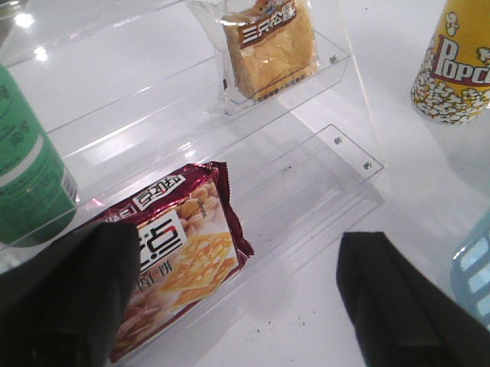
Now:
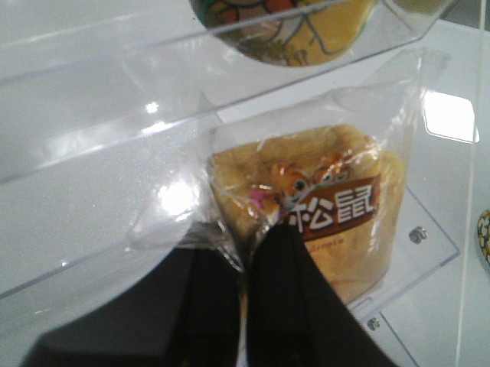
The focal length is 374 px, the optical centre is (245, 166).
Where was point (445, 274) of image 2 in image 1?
[392, 116]
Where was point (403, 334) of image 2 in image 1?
[364, 150]
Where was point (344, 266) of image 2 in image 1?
[281, 50]
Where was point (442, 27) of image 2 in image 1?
out of view
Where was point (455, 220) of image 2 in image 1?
[398, 87]
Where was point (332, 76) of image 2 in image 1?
hidden
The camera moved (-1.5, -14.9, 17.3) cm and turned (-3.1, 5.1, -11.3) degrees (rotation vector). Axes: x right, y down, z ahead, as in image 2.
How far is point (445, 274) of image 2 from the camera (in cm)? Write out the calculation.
Match in image 1: (392, 116)
Lens distortion: small
Without the rotation = (392, 116) rotated by (3.1, -5.1, 11.3) degrees = (364, 123)
Shift in y = 123 - 274 = -151 px
Pixels from centre = 123 - 166 = -43 px
Depth = (focal length × move down - pixels from centre × move ahead) / shift = (374 × (-14.9) - (-43) × 17.3) / (-151) = (-5572.6 - (-743.9)) / (-151) = -4828.7 / (-151) = 32.0 cm
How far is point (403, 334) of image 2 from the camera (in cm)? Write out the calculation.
Match in image 1: (364, 150)
Lens distortion: small
Without the rotation = (364, 150) rotated by (3.1, -5.1, 11.3) degrees = (331, 150)
Shift in y = 150 - 334 = -184 px
Pixels from centre = 150 - 166 = -16 px
Depth = (focal length × move down - pixels from centre × move ahead) / shift = (374 × (-14.9) - (-16) × 17.3) / (-184) = (-5572.6 - (-276.8)) / (-184) = -5295.8 / (-184) = 28.8 cm
